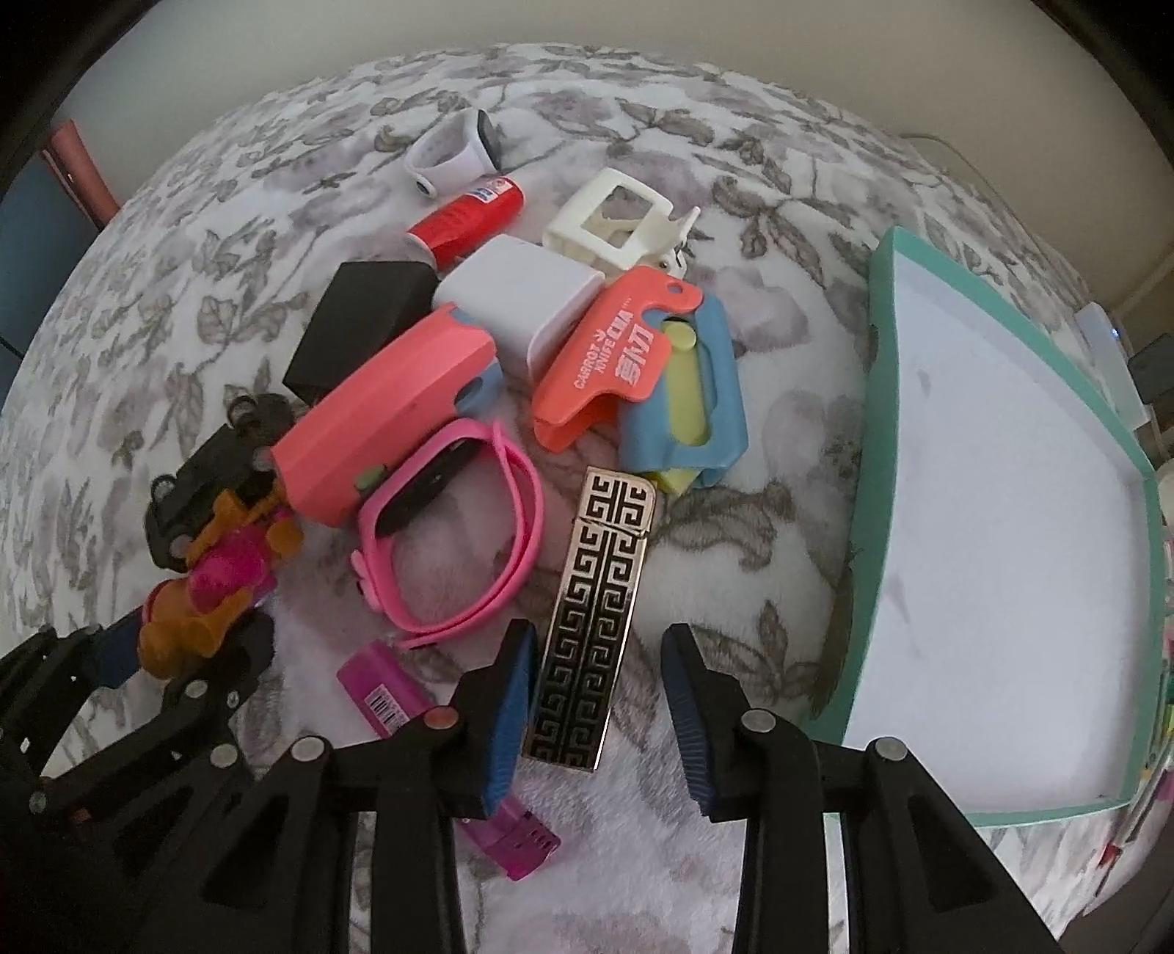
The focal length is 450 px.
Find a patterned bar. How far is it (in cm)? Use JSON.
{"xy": [617, 505], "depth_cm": 12.0}
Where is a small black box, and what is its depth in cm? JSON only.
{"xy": [373, 303], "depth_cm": 12.2}
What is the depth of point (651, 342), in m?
0.128
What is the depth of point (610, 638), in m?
0.112
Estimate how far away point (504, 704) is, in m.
0.083
